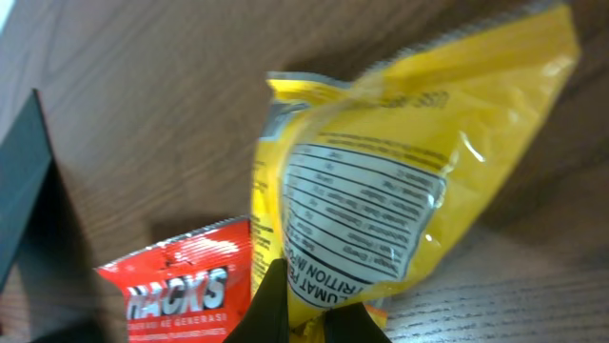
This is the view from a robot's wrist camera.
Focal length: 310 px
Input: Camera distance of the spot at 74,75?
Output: Around 26.5 cm
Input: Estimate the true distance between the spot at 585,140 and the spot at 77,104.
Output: Around 33.3 cm
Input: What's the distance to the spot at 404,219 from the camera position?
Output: Around 7.0 cm
